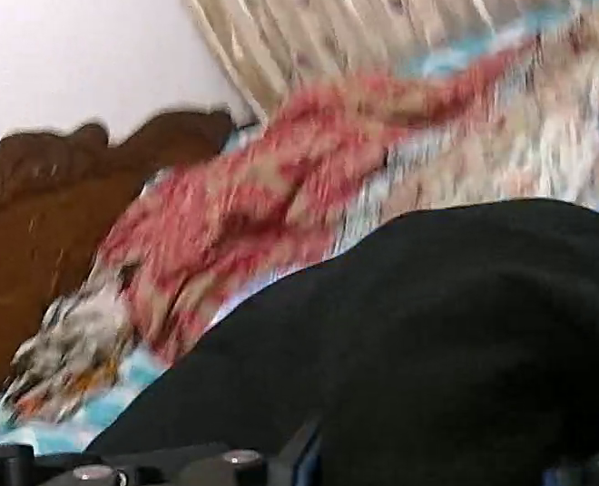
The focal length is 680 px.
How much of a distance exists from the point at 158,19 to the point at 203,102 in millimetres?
234

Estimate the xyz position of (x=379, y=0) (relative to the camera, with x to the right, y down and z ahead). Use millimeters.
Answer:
(151, -500, 1296)

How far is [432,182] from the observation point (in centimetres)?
66.7

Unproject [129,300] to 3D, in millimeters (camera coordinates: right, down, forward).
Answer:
(-264, 85, 998)

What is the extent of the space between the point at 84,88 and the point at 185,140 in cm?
25.9

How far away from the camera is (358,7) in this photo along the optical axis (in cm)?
133.5

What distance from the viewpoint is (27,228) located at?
3.745 feet

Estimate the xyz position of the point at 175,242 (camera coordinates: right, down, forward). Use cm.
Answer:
(-19.4, -0.2, 102.4)

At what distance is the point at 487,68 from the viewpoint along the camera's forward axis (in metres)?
0.979

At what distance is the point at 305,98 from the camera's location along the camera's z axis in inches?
48.65

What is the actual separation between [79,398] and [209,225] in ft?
1.061

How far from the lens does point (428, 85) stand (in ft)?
3.550

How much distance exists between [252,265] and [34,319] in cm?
43.6

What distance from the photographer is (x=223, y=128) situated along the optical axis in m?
1.546

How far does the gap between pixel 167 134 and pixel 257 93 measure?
0.965 feet

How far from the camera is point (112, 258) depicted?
1117mm

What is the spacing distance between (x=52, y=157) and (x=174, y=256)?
405 millimetres

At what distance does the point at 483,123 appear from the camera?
0.714 m
